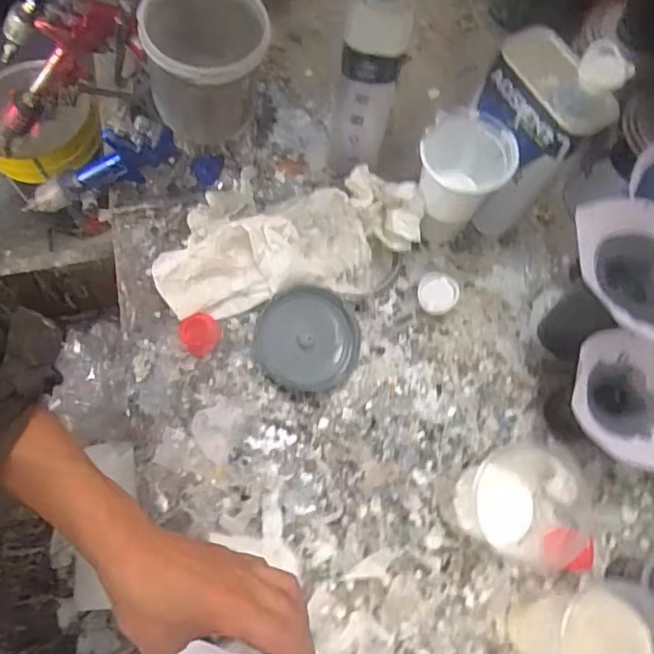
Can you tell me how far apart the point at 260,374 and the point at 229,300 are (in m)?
0.083

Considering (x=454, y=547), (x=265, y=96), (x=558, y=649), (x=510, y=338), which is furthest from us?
(x=265, y=96)

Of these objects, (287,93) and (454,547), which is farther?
(287,93)

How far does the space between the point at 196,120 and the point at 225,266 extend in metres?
0.154

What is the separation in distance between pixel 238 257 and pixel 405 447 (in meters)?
0.249

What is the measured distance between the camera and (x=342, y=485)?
1.805ft

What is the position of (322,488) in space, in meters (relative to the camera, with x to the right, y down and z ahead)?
(-0.005, 0.150, 0.547)

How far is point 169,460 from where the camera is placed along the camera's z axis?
0.547 m

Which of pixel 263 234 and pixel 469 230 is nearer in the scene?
pixel 263 234

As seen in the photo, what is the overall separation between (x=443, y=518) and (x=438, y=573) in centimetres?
4.7

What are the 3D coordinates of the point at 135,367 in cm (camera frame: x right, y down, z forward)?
(-19.7, 4.1, 58.2)

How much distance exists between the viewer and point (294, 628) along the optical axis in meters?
0.369

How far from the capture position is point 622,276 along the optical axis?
0.527 metres

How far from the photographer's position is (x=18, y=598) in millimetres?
586

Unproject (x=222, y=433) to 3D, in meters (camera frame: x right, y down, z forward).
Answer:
(-0.102, 0.102, 0.558)

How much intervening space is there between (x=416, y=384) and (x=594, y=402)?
0.156m

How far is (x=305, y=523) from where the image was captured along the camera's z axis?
1.751ft

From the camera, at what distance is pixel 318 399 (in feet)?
1.883

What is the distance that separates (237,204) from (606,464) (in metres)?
0.446

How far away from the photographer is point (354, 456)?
562 mm

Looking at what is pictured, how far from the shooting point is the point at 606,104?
0.490m

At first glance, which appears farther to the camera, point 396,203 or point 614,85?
point 396,203

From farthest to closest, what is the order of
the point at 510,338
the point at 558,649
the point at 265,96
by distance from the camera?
the point at 265,96, the point at 510,338, the point at 558,649
